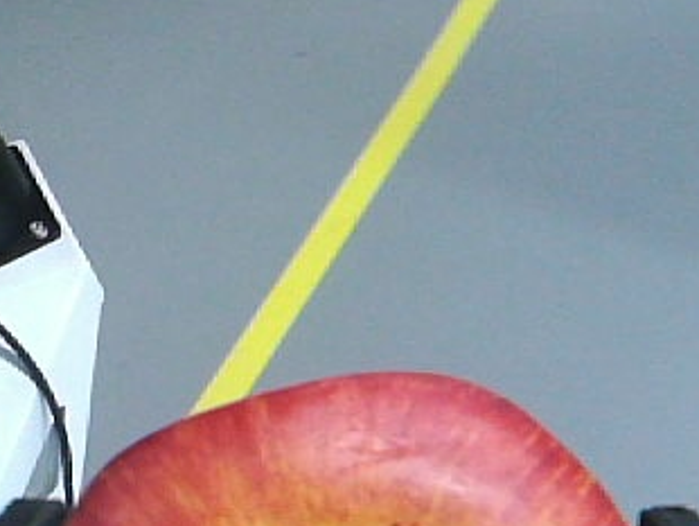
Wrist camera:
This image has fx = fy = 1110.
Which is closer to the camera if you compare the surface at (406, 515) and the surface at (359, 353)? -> surface at (406, 515)
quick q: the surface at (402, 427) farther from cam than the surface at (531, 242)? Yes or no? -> No
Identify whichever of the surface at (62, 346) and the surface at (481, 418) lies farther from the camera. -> surface at (62, 346)
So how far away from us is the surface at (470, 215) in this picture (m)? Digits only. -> 1.61
